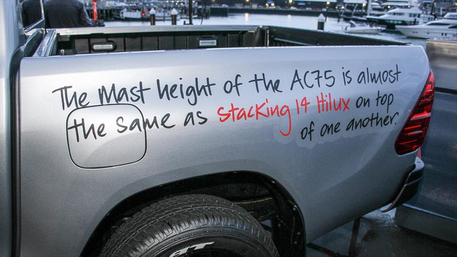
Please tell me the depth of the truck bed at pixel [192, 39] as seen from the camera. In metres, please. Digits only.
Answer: 2.679
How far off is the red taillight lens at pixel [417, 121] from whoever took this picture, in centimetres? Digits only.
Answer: 239.0
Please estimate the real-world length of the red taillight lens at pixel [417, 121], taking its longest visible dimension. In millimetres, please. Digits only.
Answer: 361
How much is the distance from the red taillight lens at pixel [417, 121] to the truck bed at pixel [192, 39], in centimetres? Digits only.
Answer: 106.9
